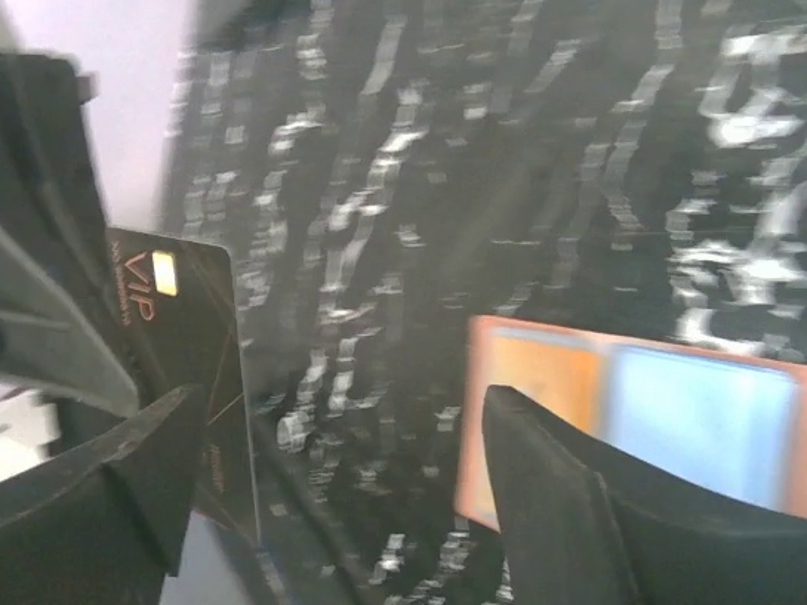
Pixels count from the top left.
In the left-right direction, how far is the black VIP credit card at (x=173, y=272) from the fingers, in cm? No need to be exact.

4 to the left

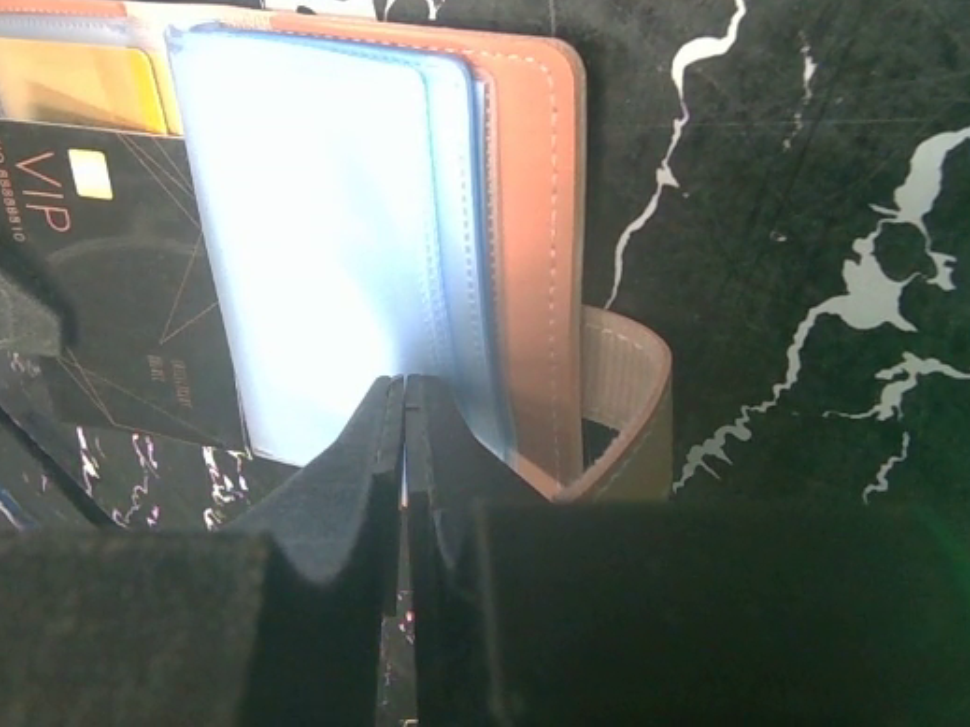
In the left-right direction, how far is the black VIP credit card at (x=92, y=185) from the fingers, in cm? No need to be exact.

7 to the left

